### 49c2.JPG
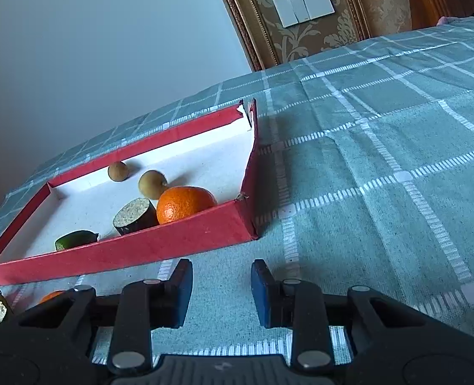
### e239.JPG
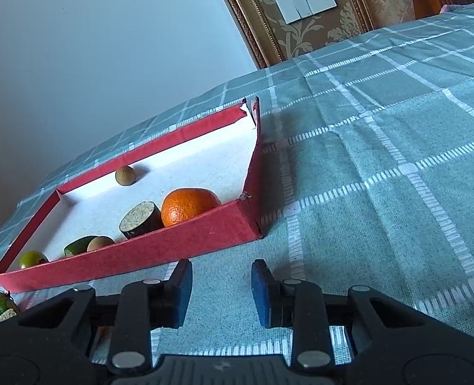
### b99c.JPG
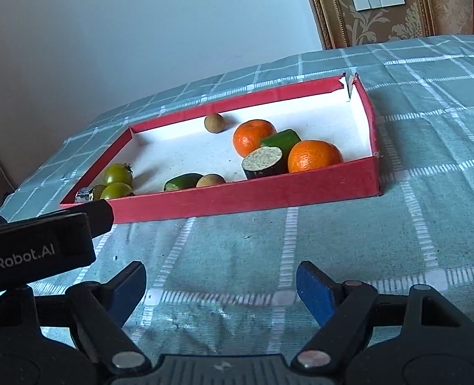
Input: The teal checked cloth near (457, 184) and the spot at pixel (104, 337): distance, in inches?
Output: 10 inches
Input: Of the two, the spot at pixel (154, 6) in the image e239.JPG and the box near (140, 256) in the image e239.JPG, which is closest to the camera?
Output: the box near (140, 256) in the image e239.JPG
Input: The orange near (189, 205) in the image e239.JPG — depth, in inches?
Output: 8 inches
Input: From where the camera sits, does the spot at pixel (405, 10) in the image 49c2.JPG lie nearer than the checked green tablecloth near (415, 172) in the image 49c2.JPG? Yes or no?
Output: no
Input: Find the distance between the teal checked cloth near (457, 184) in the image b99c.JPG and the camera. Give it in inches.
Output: 8 inches
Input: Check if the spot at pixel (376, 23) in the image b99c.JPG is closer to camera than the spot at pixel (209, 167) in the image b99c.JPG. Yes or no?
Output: no
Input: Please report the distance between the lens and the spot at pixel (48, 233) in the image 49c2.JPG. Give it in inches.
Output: 13 inches
